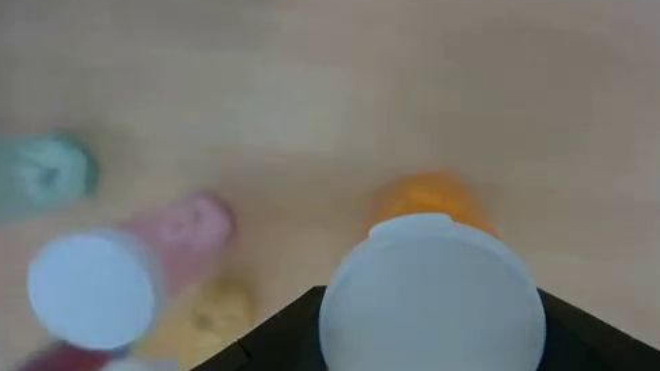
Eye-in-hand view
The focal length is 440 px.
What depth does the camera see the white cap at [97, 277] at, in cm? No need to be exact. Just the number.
9
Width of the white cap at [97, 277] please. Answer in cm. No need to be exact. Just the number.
3
